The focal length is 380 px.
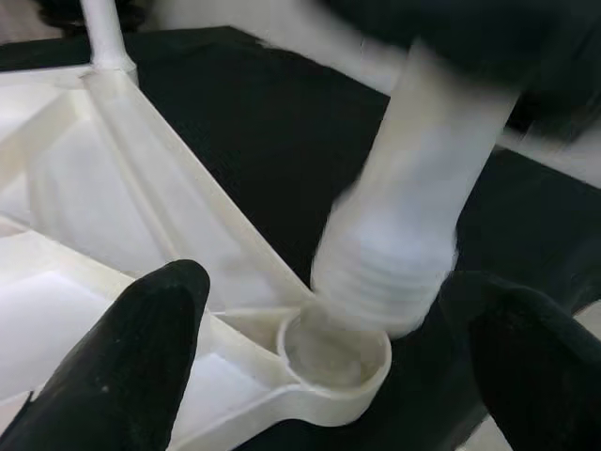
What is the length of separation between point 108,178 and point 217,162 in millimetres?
103

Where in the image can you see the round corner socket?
(334, 353)

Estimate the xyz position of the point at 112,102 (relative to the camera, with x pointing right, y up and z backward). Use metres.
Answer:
(-0.208, 0.133, -0.414)

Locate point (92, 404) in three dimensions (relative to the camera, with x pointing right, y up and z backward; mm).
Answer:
(-30, -25, -53)

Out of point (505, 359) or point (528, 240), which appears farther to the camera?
point (528, 240)

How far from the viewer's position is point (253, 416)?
0.16 metres

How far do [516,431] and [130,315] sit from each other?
0.251 feet

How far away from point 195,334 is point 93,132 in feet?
1.15

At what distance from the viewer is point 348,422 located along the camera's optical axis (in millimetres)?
178

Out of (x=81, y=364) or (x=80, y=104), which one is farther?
(x=80, y=104)

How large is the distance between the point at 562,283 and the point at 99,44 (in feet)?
1.75

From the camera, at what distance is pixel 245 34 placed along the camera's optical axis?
83.2 centimetres

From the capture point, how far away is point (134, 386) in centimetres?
5.9

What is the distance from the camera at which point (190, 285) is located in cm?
8.5

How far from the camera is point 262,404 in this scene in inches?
6.31

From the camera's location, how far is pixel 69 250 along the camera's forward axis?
0.716 feet

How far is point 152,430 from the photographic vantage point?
6.3cm

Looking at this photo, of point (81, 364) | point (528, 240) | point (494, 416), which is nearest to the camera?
point (81, 364)
